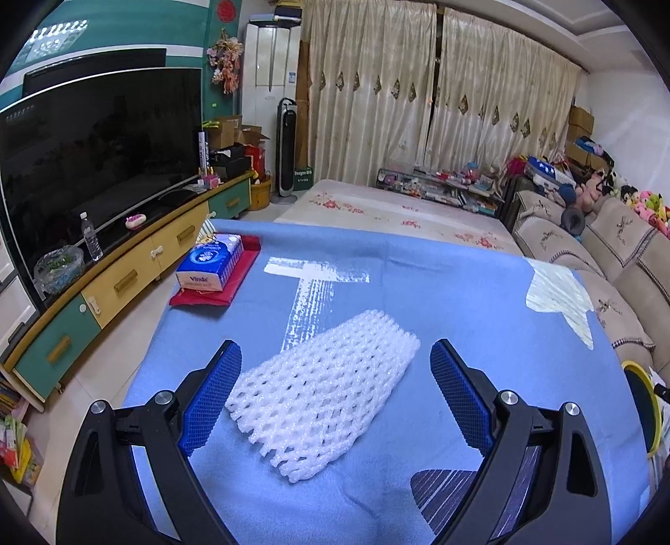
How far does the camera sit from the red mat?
Roughly 0.235 m.
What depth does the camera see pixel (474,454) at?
It's roughly 0.133 m from the lens.
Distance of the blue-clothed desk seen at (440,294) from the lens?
Roughly 0.267 m.
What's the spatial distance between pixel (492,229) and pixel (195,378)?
~2.258 m
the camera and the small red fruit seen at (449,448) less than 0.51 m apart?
There isn't a small red fruit in this view.
